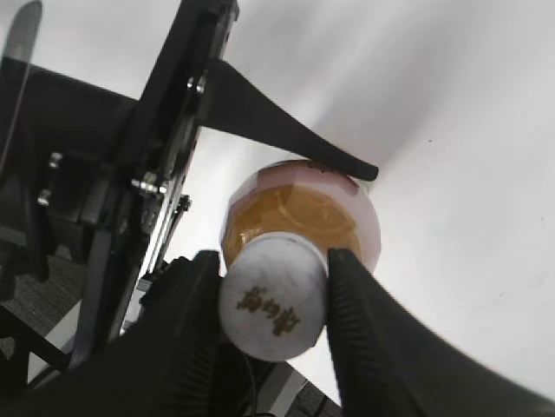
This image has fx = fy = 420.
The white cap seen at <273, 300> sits 0.4 in from the gripper's fingertips.
